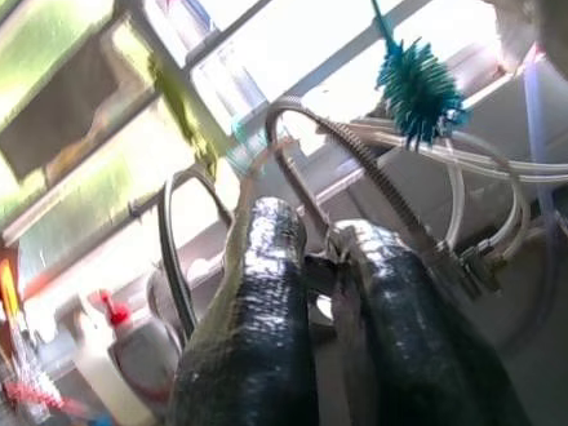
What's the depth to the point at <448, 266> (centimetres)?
~36.8 cm
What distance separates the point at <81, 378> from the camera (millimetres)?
~657 mm
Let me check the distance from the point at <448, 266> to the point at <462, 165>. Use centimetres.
~17.3 cm
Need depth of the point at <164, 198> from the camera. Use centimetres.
~51.4 cm
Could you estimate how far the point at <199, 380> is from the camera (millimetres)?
~60 mm
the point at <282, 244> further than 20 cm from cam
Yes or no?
No
